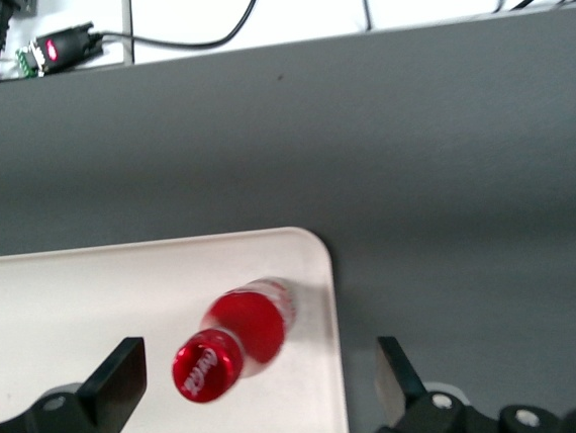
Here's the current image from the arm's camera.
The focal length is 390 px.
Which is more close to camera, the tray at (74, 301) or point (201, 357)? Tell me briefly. I'd say point (201, 357).
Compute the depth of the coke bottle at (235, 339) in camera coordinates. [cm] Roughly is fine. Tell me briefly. Estimated at 18 cm.
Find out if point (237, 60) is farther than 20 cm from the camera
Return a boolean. true
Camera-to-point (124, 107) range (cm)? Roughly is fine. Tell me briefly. It's roughly 37 cm from the lens.
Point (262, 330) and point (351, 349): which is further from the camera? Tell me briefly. That's point (351, 349).
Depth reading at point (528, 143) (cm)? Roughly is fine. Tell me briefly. The depth is 34 cm.
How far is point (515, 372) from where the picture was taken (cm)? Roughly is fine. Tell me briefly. 32 cm from the camera.
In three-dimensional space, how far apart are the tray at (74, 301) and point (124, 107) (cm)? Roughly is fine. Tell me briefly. Somewhere around 19 cm.
